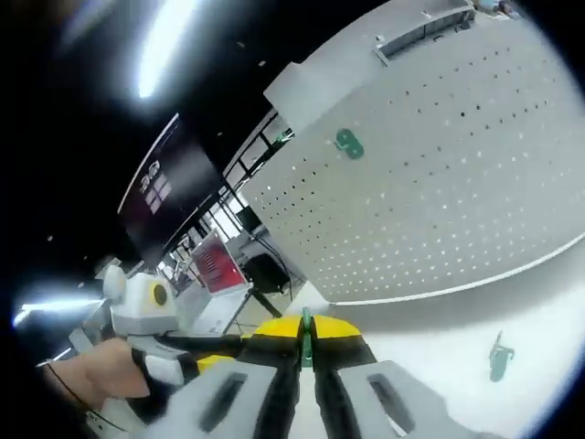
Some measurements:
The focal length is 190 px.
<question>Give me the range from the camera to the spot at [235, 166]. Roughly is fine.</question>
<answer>around 480cm</answer>
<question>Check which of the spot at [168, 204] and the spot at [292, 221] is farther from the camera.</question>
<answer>the spot at [168, 204]</answer>
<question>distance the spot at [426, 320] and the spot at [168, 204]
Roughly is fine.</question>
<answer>around 81cm</answer>
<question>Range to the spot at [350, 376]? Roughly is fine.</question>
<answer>around 5cm</answer>
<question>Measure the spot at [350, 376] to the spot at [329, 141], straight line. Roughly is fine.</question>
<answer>around 26cm</answer>
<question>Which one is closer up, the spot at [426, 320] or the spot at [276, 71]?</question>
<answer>the spot at [426, 320]</answer>
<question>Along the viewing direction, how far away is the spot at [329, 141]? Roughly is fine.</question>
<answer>around 25cm</answer>
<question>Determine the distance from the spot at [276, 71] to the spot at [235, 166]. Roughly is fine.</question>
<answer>around 306cm</answer>
